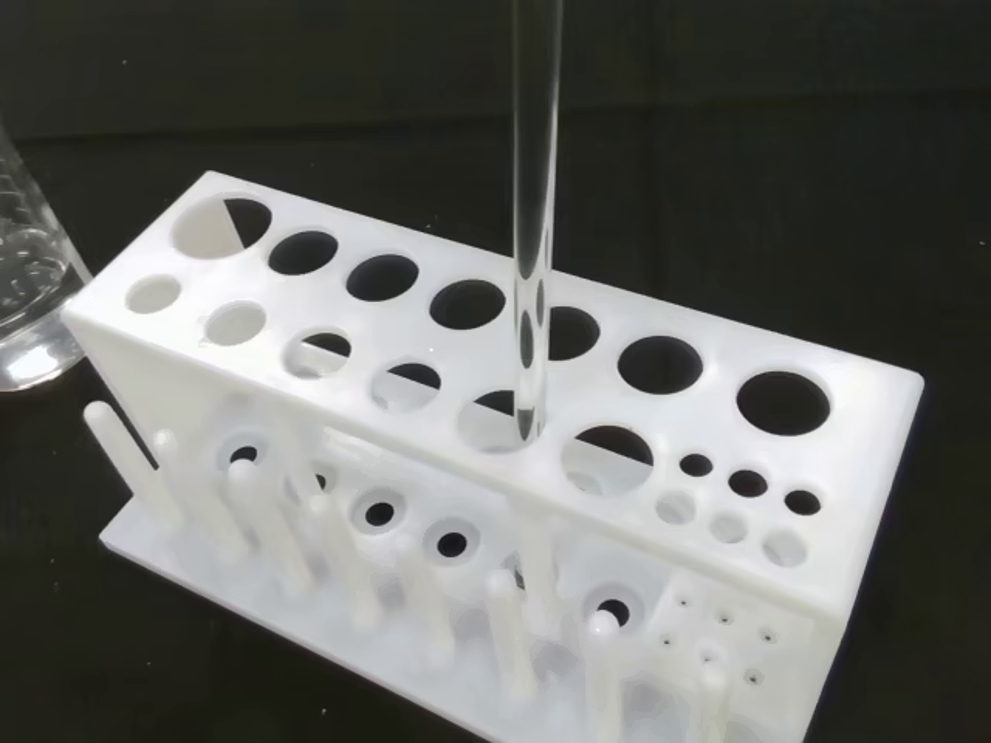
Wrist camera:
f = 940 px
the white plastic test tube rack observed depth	0.25 meters.
